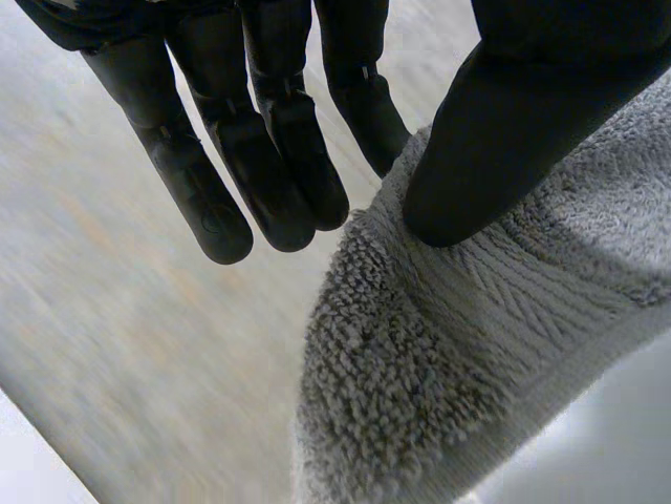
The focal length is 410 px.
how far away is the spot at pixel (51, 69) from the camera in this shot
59.2 centimeters

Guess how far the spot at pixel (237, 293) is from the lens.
57.6 centimeters

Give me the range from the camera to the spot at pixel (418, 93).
62.1 centimeters

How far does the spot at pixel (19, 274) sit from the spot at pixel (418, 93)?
62.6 centimeters

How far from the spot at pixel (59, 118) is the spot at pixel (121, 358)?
35.5 centimeters

